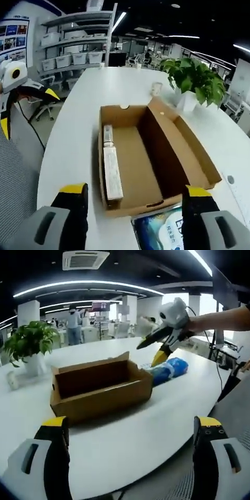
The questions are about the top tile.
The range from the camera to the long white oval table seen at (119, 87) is 742 millimetres.
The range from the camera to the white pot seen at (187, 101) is 527 millimetres.
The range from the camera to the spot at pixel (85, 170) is 261 millimetres.
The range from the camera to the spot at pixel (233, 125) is 554 millimetres.
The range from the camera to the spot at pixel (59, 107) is 1946 millimetres.
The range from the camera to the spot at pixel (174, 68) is 489 millimetres.
